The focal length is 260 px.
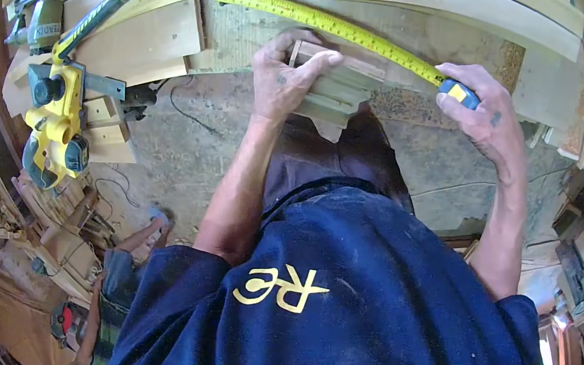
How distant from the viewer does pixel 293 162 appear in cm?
52.6

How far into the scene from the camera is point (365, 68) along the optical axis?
299 mm

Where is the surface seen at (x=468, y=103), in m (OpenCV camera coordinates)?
(0.209, -0.094, 0.247)

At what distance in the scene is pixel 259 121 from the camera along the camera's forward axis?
0.333 meters

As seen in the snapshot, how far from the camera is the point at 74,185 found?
158.0cm

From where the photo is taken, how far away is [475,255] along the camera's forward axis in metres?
0.296

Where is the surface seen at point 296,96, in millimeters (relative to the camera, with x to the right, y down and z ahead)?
(6, -107, 312)

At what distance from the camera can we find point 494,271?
243 mm

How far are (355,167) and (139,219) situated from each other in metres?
1.926

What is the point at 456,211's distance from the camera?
1491mm

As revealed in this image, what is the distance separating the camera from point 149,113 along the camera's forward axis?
4.240 feet

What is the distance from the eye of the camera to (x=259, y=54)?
290mm

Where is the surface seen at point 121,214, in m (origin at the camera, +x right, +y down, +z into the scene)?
(-1.463, 0.266, 1.881)
